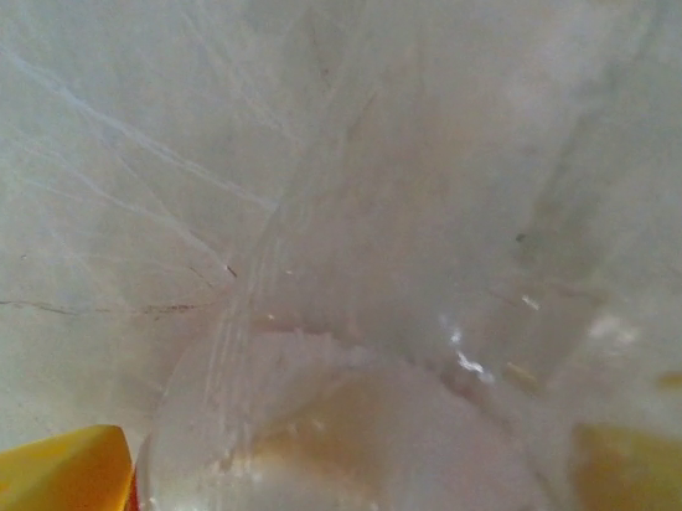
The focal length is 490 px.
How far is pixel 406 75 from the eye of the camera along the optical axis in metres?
0.073

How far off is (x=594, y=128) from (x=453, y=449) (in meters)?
0.064

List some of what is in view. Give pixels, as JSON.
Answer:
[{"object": "clear bottle", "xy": [366, 340]}]

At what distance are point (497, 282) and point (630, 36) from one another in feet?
0.142

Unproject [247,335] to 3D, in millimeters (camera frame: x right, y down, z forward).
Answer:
(-18, 15, 92)

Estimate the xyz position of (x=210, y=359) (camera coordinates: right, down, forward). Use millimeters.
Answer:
(-25, 20, 95)

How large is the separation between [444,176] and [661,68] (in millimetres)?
35

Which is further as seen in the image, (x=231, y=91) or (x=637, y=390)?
(x=637, y=390)

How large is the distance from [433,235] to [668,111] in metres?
0.041

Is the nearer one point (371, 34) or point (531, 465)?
point (371, 34)

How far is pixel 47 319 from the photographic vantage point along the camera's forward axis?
0.305ft

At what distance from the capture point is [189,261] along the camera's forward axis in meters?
0.087

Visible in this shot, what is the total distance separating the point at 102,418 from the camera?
0.341ft

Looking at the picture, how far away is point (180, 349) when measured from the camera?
9.6 cm

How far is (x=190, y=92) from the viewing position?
0.074 metres

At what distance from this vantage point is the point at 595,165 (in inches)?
3.10

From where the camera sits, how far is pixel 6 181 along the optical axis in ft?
0.265

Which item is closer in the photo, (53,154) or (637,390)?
(53,154)
